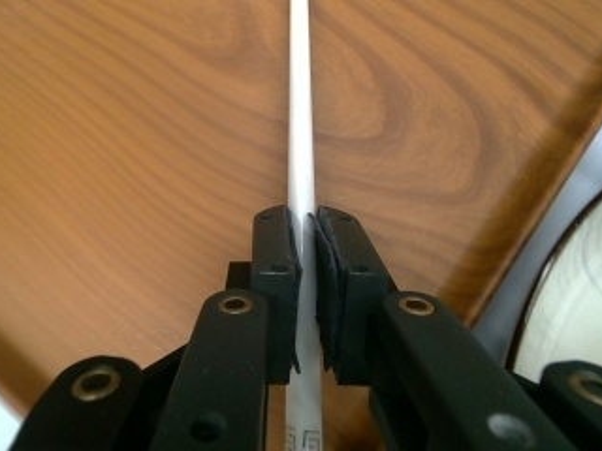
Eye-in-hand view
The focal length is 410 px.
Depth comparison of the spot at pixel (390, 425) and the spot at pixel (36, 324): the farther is the spot at pixel (36, 324).
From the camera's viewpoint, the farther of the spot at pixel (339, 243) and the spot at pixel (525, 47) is the spot at pixel (525, 47).
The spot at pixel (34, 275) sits four inches from the camera.
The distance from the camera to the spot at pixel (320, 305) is four inches.
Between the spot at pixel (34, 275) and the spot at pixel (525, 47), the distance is seven inches.
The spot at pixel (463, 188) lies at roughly five inches from the camera.
